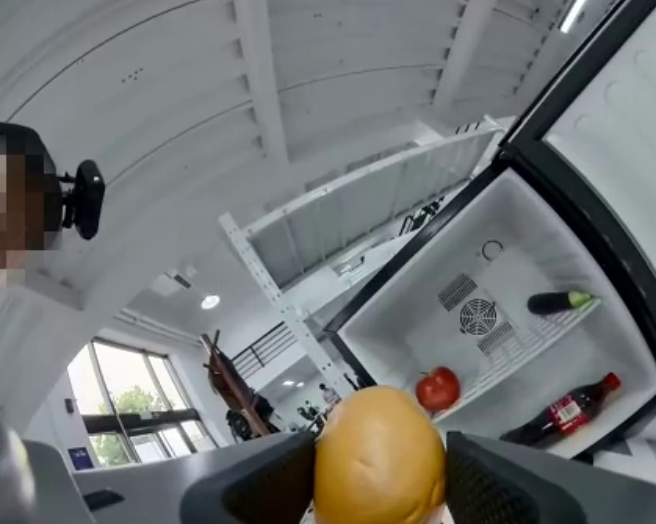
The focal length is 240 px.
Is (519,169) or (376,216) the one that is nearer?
(519,169)

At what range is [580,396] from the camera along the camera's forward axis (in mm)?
195

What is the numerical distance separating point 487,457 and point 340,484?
53 mm

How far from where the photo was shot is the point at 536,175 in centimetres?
22.2

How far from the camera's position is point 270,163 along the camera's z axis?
1898 mm

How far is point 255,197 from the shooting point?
6.086 feet

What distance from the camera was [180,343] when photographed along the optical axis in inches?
230.30

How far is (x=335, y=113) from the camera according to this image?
1.947 meters

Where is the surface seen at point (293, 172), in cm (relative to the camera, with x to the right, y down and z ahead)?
(-28.1, -70.6, 192.4)

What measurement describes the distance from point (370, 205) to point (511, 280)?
3.418ft

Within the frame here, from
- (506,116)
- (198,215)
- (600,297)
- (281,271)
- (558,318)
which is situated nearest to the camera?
(600,297)

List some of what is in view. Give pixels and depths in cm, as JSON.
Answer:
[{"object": "fridge", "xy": [504, 308], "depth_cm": 40.5}, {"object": "bun", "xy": [379, 477], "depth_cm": 5.8}]

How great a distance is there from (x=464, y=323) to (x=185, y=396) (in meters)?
6.813

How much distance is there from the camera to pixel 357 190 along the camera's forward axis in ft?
3.856

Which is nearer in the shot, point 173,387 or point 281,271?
point 281,271

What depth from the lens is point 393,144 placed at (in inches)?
86.26

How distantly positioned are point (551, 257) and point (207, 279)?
5.719 metres

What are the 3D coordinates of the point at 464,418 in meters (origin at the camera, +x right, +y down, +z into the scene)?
(0.262, 0.304, 0.348)
